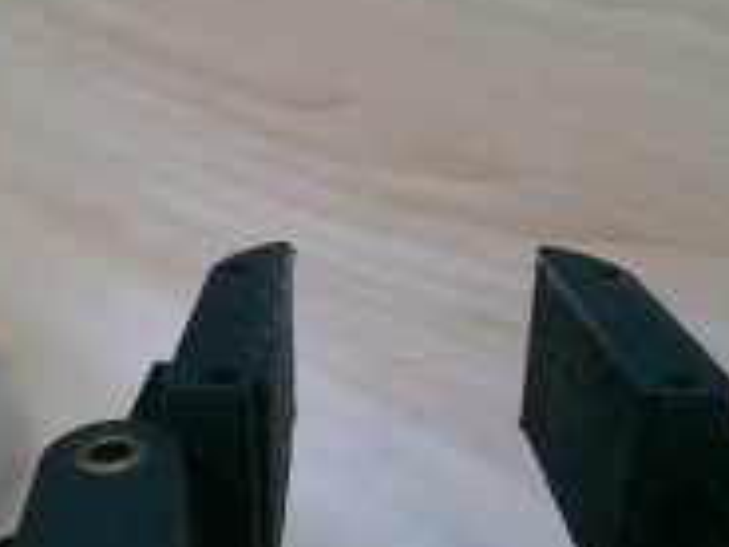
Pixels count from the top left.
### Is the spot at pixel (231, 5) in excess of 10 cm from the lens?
Yep

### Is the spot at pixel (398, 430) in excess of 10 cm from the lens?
Yep

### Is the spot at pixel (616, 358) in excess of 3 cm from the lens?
Yep

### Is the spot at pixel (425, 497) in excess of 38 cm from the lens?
Nope

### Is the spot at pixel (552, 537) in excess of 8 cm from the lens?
Yep

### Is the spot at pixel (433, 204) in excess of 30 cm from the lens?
Nope

